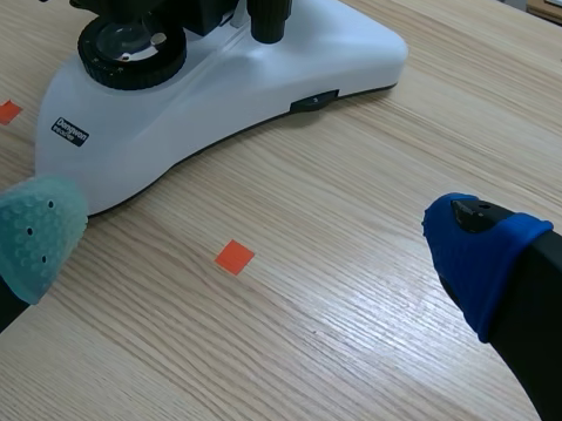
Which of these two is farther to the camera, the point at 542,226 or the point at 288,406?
the point at 288,406

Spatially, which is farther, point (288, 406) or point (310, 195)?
point (310, 195)

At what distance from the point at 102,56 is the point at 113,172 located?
2.73 inches

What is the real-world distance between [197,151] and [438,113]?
204 mm

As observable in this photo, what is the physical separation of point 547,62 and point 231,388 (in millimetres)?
408

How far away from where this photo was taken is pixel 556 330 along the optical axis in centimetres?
7.9

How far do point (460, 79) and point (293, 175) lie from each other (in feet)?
0.624

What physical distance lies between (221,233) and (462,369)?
0.579 ft

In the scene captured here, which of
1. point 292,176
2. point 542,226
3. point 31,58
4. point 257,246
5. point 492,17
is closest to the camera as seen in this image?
point 542,226

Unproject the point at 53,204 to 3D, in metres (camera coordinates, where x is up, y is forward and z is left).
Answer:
(0.001, 0.106, 0.053)

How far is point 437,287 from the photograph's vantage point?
1.006 ft

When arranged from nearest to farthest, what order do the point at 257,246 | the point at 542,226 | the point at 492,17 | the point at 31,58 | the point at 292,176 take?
the point at 542,226, the point at 257,246, the point at 292,176, the point at 31,58, the point at 492,17

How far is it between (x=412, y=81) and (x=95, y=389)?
1.114 feet

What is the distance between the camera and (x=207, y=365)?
0.893ft

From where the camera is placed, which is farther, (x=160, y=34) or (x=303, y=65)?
(x=303, y=65)

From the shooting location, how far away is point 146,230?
1.021ft

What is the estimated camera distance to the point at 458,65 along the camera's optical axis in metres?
0.417

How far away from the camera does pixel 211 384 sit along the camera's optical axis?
267mm

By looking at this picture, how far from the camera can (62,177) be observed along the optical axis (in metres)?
0.276

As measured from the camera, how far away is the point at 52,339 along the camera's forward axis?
0.894 ft

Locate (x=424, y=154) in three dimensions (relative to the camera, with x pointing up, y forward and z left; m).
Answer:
(0.045, 0.362, -0.114)

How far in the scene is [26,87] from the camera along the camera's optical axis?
1.197 feet

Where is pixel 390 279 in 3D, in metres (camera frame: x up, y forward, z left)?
(-0.046, 0.307, -0.073)
